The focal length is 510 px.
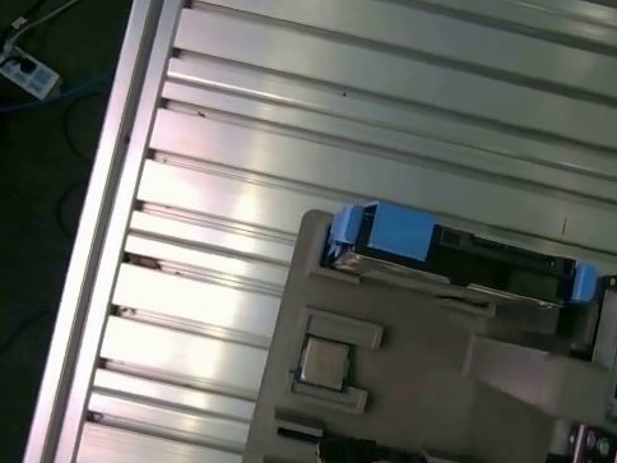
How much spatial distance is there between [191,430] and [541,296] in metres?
0.264

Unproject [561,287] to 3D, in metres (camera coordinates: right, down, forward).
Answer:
(0.114, 0.025, 0.224)

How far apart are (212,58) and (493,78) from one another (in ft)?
0.722

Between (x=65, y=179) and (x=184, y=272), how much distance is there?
97.3cm

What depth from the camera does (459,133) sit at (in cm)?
39.3

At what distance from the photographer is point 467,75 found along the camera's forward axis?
0.398 meters

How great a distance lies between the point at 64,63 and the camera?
48.91 inches

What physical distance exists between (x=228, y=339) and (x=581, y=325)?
248mm

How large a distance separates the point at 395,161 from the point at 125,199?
8.08 inches

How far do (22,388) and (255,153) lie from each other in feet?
3.543

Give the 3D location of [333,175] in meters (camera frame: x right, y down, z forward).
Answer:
(0.019, -0.042, 0.387)

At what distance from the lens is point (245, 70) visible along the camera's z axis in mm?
396

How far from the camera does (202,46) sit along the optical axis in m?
0.396

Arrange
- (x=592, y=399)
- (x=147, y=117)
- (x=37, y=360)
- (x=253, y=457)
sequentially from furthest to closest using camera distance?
1. (x=37, y=360)
2. (x=147, y=117)
3. (x=253, y=457)
4. (x=592, y=399)

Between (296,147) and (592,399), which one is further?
(296,147)

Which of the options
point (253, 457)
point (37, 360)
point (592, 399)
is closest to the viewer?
point (592, 399)

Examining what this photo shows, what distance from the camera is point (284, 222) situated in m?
0.382

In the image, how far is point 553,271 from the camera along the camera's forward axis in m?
0.225

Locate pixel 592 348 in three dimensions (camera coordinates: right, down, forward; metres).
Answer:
(0.215, 0.089, 0.374)

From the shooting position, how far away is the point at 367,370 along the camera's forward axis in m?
0.362

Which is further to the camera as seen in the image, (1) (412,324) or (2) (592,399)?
(1) (412,324)

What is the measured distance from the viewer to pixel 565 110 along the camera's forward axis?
0.397 m

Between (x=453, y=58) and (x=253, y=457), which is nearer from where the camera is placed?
(x=253, y=457)
